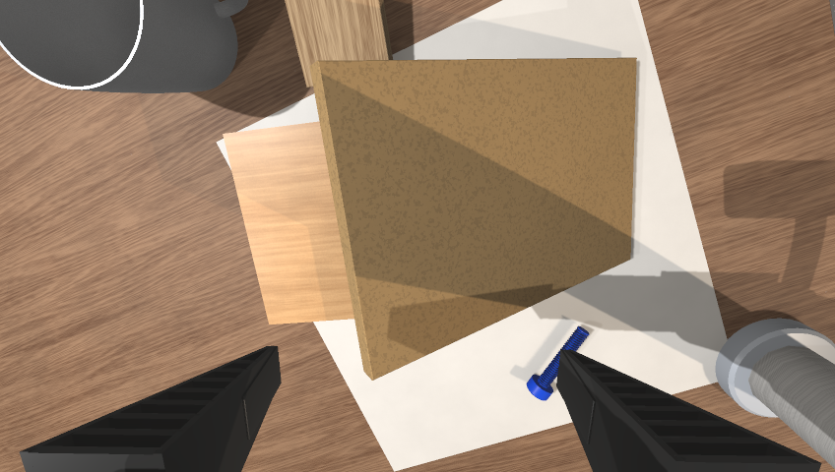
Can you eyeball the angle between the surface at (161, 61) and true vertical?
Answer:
About 3°
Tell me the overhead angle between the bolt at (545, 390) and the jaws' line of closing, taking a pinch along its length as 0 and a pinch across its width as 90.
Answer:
About 62°
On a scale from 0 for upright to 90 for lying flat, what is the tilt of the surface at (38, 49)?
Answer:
About 2°
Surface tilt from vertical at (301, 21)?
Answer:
About 80°
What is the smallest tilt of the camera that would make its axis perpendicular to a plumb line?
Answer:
About 74°
